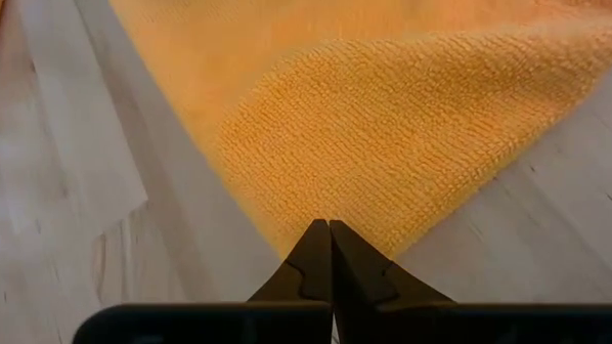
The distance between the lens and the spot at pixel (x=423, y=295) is 6.1 centimeters.
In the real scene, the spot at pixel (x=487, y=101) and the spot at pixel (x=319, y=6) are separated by 8.4 centimeters, point to point.
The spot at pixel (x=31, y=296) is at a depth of 17.5 centimeters.
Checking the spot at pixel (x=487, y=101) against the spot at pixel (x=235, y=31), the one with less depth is the spot at pixel (x=487, y=101).
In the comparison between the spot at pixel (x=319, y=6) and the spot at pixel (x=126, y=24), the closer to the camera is the spot at pixel (x=319, y=6).
